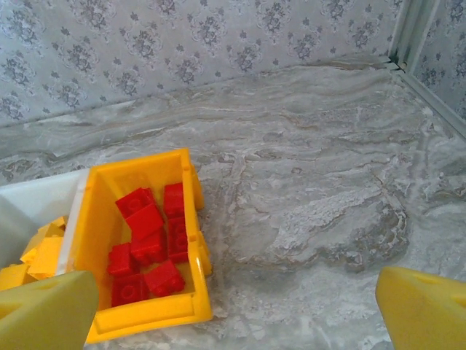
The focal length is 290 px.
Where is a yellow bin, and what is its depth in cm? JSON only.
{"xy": [103, 229], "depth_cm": 31.4}
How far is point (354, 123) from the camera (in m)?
0.438
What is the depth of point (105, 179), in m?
0.340
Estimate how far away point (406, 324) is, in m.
0.079
